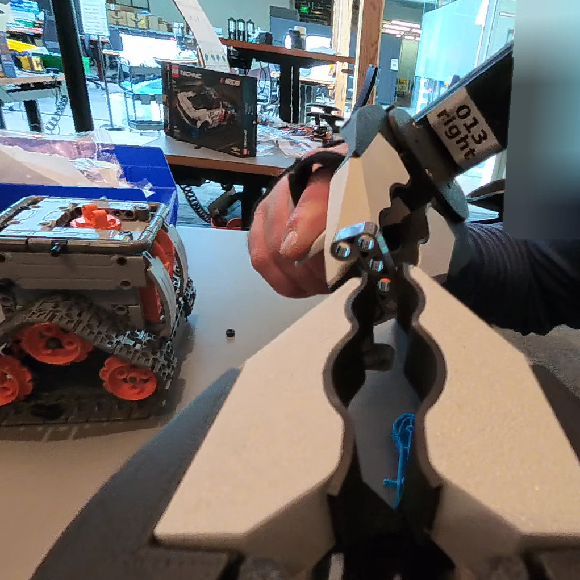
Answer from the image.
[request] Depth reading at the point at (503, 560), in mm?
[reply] Around 53 mm.
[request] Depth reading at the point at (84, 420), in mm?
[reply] Around 333 mm.
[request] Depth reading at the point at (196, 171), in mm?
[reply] Around 1792 mm.
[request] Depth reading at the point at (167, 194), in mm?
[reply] Around 673 mm.
